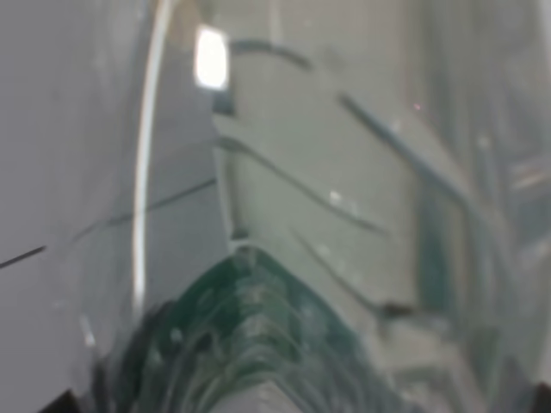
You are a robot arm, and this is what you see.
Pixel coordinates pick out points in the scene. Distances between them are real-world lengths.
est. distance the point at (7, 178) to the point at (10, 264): 6 cm
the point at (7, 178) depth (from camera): 38 cm
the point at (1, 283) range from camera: 39 cm
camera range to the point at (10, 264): 39 cm
